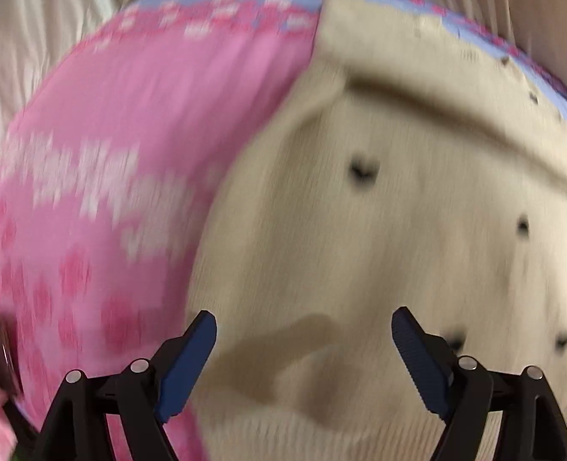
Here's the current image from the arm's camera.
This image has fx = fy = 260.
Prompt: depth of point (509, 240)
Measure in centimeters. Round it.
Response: 15 cm.

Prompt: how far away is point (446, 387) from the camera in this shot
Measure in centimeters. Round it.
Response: 6 cm.

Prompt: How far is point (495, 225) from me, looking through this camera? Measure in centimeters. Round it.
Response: 15 cm.

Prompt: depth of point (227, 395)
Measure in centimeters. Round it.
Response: 12 cm.

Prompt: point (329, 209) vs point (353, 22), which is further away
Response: Point (353, 22).

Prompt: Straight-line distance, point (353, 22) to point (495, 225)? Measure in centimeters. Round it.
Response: 26 cm.

